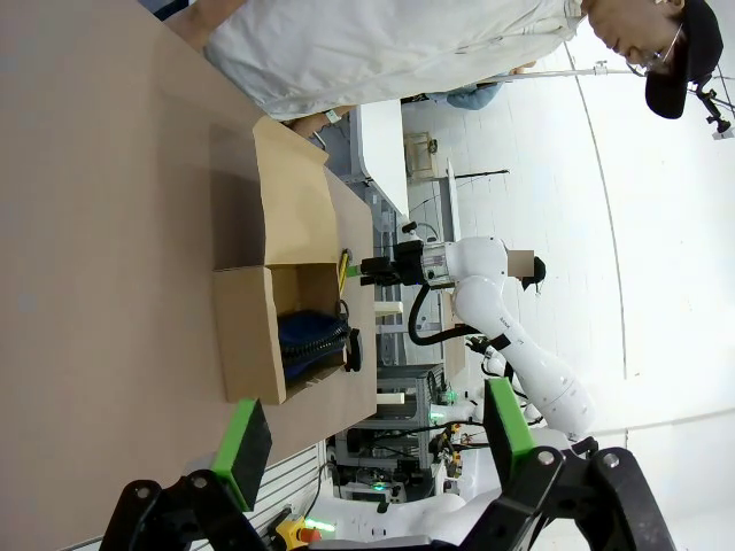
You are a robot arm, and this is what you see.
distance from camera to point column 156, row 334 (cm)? 42.3 centimeters
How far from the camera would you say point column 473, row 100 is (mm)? 2591 millimeters
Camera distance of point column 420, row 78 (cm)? 64.6 centimeters
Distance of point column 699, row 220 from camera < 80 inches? No
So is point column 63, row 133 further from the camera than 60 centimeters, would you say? No
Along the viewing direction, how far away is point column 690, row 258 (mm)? 3536 millimeters
